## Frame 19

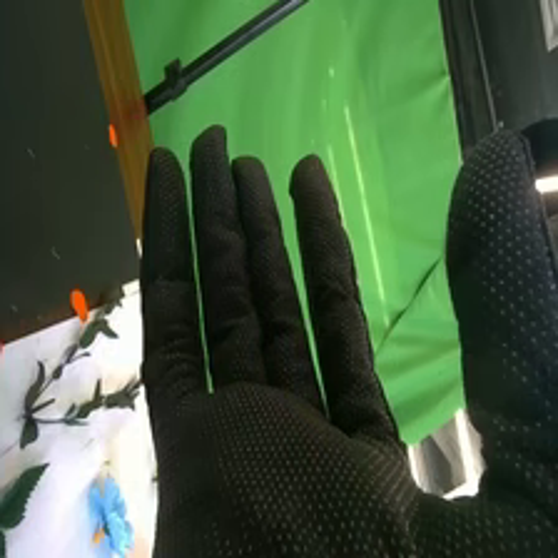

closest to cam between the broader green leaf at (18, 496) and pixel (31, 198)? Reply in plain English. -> That's the broader green leaf at (18, 496).
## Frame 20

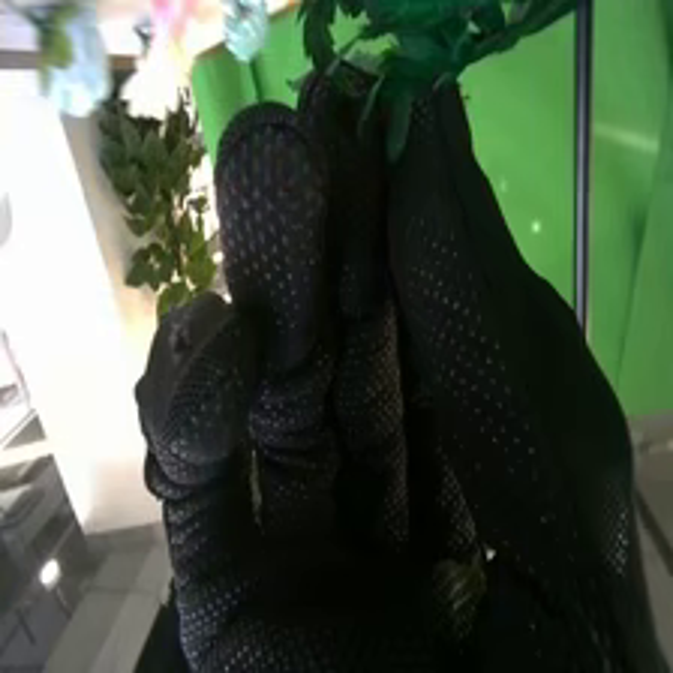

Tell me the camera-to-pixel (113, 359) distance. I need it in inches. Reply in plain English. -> Depth: 113.9 in.
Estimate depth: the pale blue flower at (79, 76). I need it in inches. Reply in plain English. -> 8.4 in from the camera.
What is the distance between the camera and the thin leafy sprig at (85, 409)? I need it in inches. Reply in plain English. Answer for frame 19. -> About 9.9 in from the camera.
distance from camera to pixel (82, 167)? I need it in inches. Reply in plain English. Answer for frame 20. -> I'd estimate 99.5 in.
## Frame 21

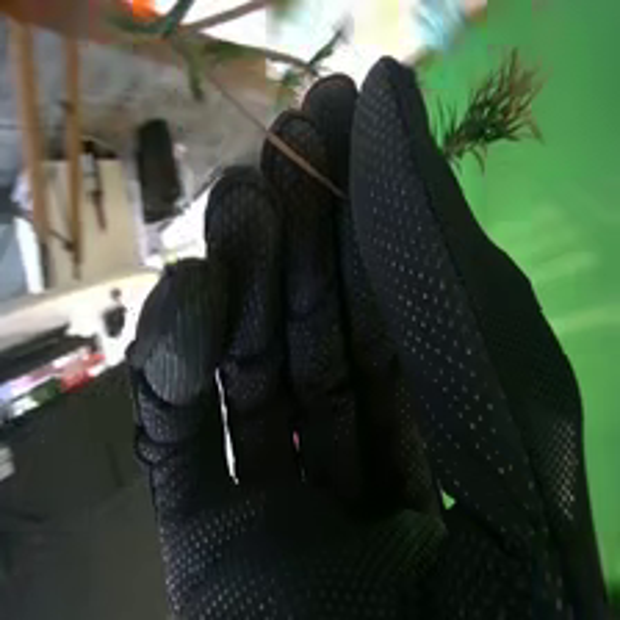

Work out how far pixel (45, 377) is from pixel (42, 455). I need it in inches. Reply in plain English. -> It comes to 5.1 in.
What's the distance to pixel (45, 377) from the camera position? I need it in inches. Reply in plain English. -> Close to 31.7 in.
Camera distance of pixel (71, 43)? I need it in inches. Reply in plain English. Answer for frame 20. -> 8.3 in from the camera.
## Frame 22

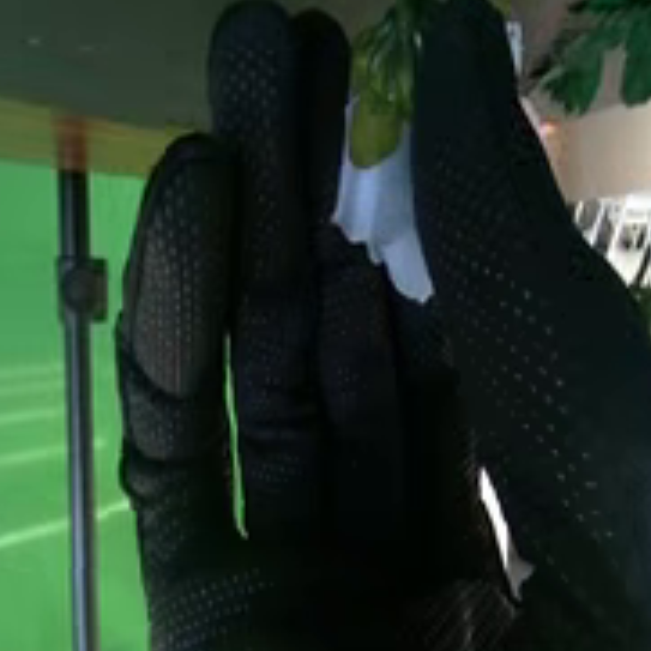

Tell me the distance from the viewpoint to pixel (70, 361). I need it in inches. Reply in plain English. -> I'd estimate 13.4 in.
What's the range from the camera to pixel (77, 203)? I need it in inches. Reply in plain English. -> About 13.4 in from the camera.
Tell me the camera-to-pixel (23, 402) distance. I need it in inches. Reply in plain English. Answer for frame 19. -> Roughly 7.8 in.
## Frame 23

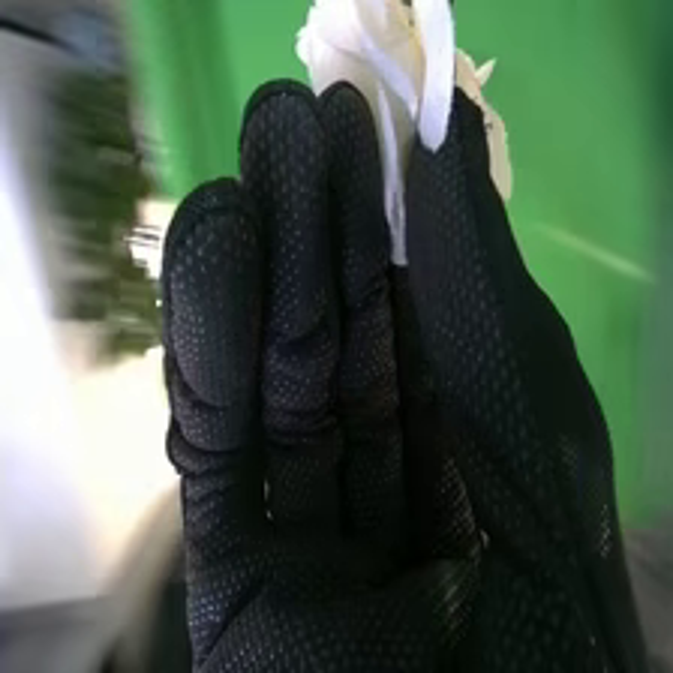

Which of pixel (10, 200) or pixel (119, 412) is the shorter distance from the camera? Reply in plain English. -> It's pixel (10, 200).
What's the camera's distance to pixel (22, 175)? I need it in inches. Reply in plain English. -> It's 89.3 in away.
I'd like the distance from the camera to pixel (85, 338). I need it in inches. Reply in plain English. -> 102.2 in, roughly.
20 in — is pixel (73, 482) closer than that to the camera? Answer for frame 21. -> Nope
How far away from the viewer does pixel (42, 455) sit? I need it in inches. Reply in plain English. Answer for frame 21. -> It's about 28.9 in away.
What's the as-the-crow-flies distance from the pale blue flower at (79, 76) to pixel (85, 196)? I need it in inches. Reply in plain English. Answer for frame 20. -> It's about 116.9 in.
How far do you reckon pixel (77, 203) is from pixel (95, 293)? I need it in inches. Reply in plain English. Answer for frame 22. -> Looks like 1.7 in.
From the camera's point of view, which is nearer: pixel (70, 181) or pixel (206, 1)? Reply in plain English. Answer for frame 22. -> The nearer one is pixel (206, 1).
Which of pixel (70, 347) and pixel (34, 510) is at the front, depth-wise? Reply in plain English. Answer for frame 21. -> Pixel (34, 510), it seems.
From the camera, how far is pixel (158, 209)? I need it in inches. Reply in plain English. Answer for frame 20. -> It's about 111.1 in away.
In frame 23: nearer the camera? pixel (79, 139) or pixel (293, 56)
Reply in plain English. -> Pixel (293, 56) is closer.
